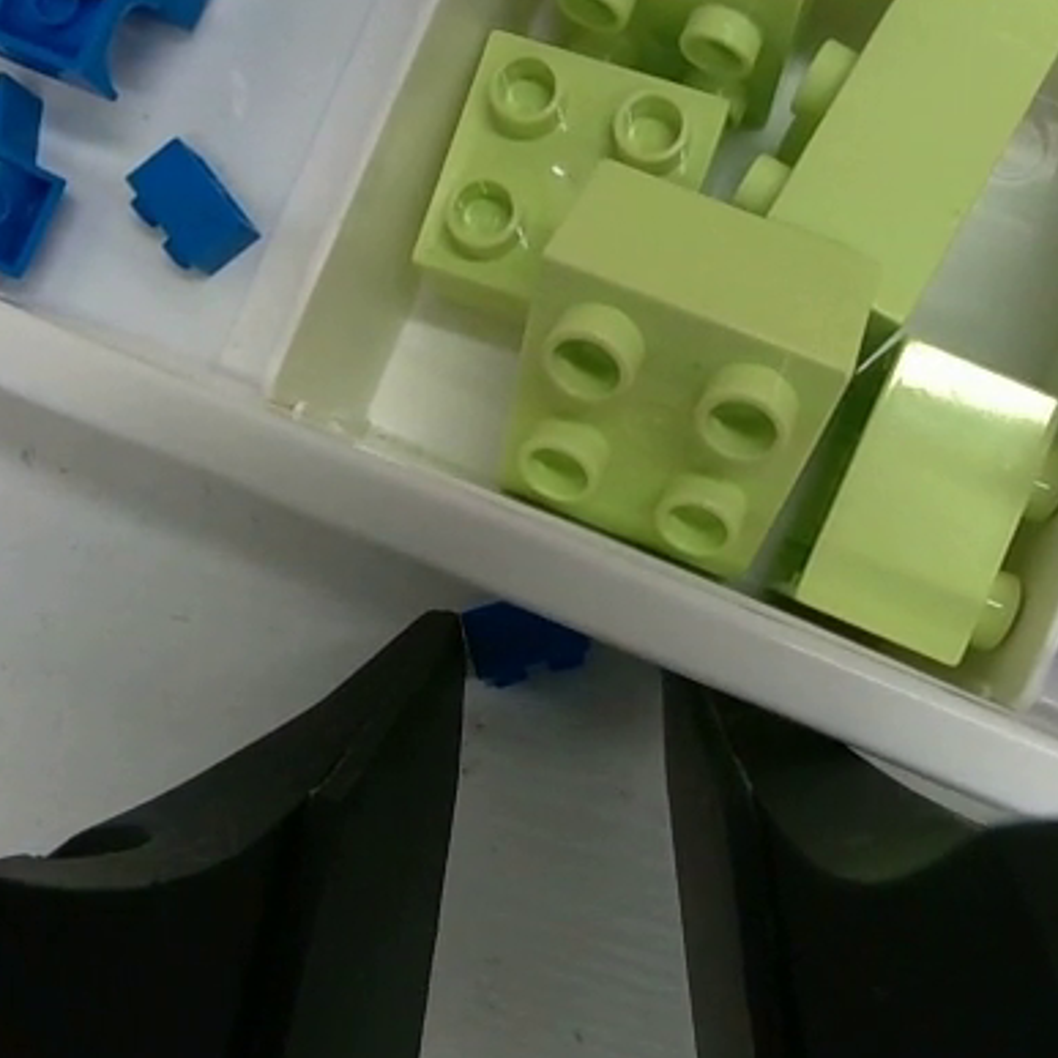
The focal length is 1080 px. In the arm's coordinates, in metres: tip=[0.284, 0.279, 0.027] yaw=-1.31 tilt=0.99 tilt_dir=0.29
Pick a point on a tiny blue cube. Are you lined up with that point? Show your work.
Tiny blue cube: pixel (520, 641)
Spot straight below the gripper: (560, 631)
Gap right in the picture ≈ -0.005 m
Gap up in the picture ≈ -0.002 m
Picture right, in the arm's axes = (cos(yaw), sin(yaw)) = (cos(-1.31), sin(-1.31)) = (0.258, -0.966)
Picture up, in the arm's axes = (-sin(yaw), cos(yaw)) = (0.966, 0.258)
Move = gap right × picture right + gap up × picture up = -0.005 × (0.258, -0.966) + (-0.002) × (0.966, 0.258) = (-0.003, 0.004) m
New position = tip + move = (0.284, 0.279) + (-0.003, 0.004) = (0.281, 0.283) m
Distance to move = √((-0.003)² + 0.004²) = 0.005 m
Lined up (within 0.02 m)? 0.005 < 0.02, so yes
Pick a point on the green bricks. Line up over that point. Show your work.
Green bricks: pixel (676, 375)
Spot straight below the gripper: (560, 631)
Gap right in the picture ≈ 0.016 m
Gap up in the picture ≈ 0.025 m
Picture right, in the arm's axes = (cos(yaw), sin(yaw)) = (cos(-1.31), sin(-1.31)) = (0.258, -0.966)
Picture up, in the arm's axes = (-sin(yaw), cos(yaw)) = (0.966, 0.258)
Move = gap right × picture right + gap up × picture up = 0.016 × (0.258, -0.966) + 0.025 × (0.966, 0.258) = (0.028, -0.009) m
New position = tip + move = (0.284, 0.279) + (0.028, -0.009) = (0.312, 0.270) m
Distance to move = √(0.028² + (-0.009)²) = 0.029 m
Already lined up (within 0.02 m)? 0.029 ≥ 0.02, so no
